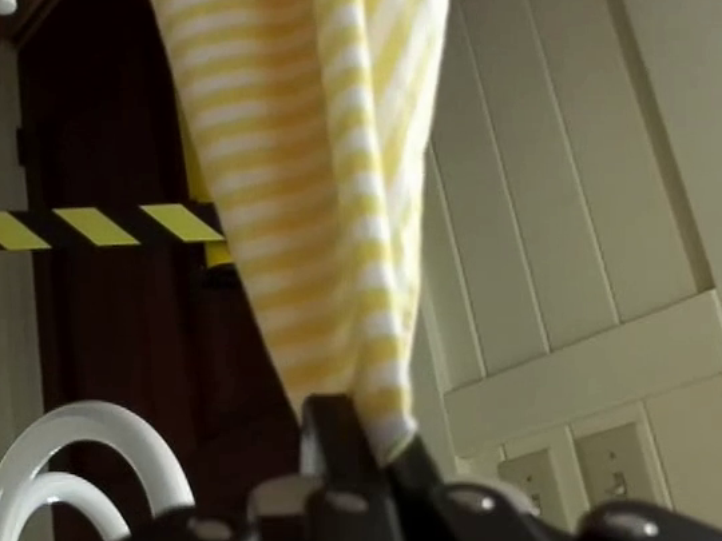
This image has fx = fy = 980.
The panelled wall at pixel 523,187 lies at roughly 1.20 m from the camera.
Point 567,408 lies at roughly 1.10 m from the camera.
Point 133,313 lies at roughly 1.81 m from the camera.
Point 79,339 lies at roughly 1.96 m from the camera.
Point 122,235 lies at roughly 1.12 m from the camera.
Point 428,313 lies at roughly 1.27 m from the camera.
